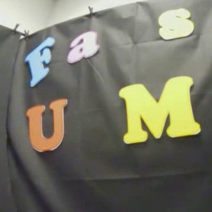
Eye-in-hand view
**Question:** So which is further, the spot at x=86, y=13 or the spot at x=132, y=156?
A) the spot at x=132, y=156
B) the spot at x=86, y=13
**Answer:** B

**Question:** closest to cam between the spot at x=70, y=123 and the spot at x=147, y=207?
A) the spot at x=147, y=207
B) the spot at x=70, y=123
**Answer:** A

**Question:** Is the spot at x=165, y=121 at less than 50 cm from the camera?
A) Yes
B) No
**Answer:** B

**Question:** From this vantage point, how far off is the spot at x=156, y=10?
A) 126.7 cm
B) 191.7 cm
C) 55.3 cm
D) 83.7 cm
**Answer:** A

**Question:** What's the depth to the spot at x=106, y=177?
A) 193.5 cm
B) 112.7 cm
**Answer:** B

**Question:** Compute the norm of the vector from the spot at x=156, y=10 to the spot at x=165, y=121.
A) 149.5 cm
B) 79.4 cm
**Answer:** B

